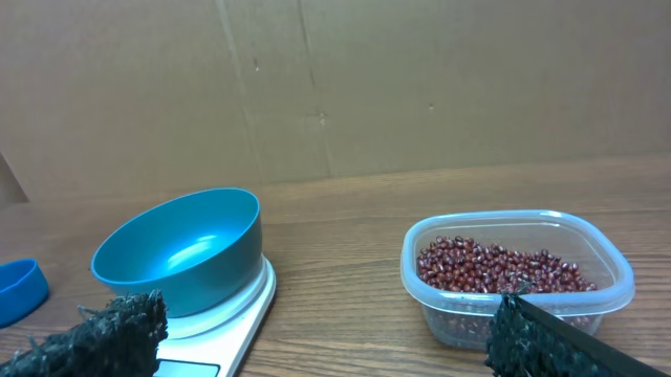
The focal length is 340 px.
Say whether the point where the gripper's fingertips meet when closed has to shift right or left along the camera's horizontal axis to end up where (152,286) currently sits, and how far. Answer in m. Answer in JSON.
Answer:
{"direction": "left", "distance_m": 0.148}

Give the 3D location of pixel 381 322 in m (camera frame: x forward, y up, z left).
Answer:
(0.323, -0.129, -0.046)

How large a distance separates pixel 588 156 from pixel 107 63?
88.5 cm

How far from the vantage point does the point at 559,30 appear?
48.5cm

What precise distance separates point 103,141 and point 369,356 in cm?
74.1

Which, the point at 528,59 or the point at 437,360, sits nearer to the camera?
the point at 437,360

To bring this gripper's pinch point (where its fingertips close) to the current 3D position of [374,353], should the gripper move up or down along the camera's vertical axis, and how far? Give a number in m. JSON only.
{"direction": "down", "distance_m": 0.110}

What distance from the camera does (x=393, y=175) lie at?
2.034 feet

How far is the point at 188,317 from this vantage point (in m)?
0.312

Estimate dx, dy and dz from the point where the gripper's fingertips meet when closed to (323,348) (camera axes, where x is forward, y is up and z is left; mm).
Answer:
(213, -112, 8)

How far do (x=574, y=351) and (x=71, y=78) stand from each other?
890mm

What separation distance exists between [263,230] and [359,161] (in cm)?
22.5

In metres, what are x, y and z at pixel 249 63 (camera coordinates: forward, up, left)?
(0.601, 0.219, 0.148)

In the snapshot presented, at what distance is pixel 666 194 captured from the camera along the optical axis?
425mm

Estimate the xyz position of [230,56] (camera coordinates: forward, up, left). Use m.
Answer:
(0.601, 0.233, 0.182)

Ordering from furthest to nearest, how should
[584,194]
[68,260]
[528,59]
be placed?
1. [68,260]
2. [528,59]
3. [584,194]

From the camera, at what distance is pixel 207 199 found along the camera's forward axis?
42.0 centimetres

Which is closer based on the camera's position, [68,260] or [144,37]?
[68,260]

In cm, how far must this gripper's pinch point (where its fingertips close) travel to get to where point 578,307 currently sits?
21.0

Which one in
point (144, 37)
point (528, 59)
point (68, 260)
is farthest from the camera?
point (144, 37)

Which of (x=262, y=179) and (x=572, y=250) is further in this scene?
(x=262, y=179)

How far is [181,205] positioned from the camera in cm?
41.8

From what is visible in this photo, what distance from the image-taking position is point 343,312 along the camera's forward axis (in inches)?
13.49

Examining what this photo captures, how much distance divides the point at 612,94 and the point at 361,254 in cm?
45.3

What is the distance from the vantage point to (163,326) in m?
0.095

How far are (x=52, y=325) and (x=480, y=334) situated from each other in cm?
47.5

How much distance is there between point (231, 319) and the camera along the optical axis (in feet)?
1.062
